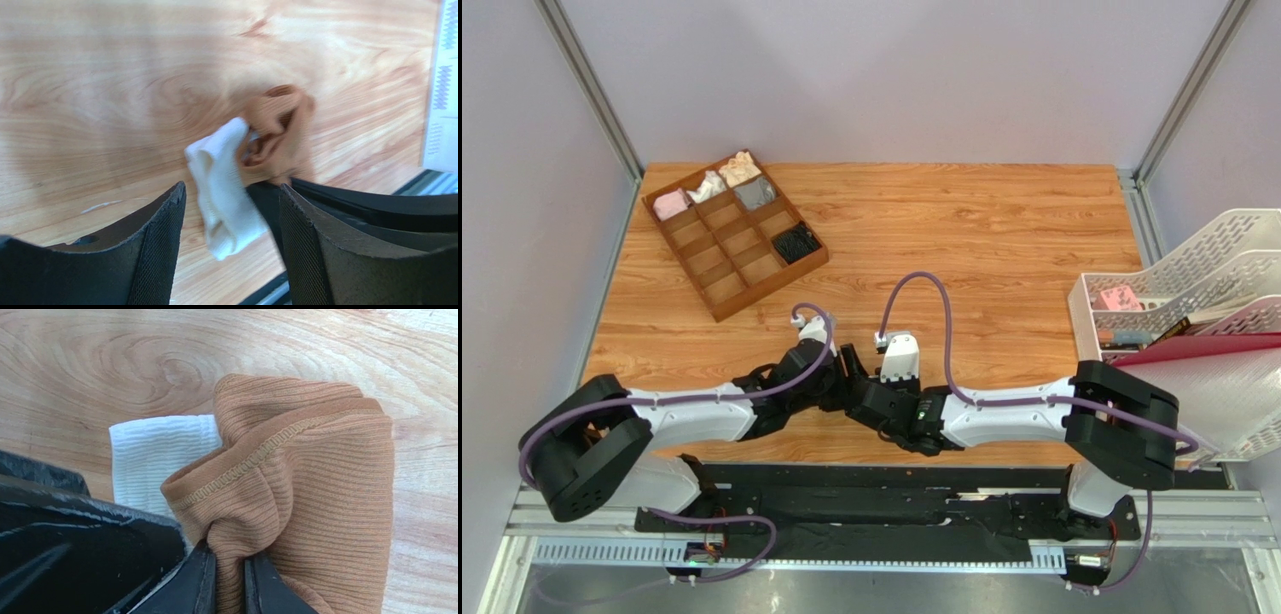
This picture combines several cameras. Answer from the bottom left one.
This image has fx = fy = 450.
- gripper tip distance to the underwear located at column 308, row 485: 40 mm.
